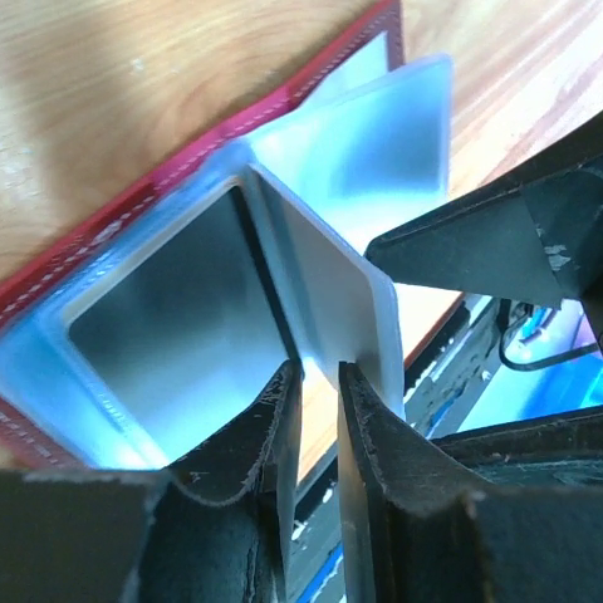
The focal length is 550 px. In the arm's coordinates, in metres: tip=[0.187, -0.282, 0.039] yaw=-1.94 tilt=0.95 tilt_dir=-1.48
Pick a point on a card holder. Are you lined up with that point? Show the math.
Card holder: pixel (212, 282)
Going straight down, the gripper lands at: (256, 339)
Offset right in the image ≈ -0.014 m
Offset up in the image ≈ 0.026 m
Image right, in the arm's axes = (cos(yaw), sin(yaw)) = (cos(-1.94), sin(-1.94)) = (-0.361, -0.933)
Image up, in the arm's axes = (-sin(yaw), cos(yaw)) = (0.933, -0.361)
Move = offset right × image right + offset up × image up = -0.014 × (-0.361, -0.933) + 0.026 × (0.933, -0.361) = (0.029, 0.004) m
New position = tip + move = (0.187, -0.282) + (0.029, 0.004) = (0.216, -0.278) m
Length of the move = √(0.029² + 0.004²) = 0.029 m
Lined up (within 0.02 m)? 0.029 ≥ 0.02, so no
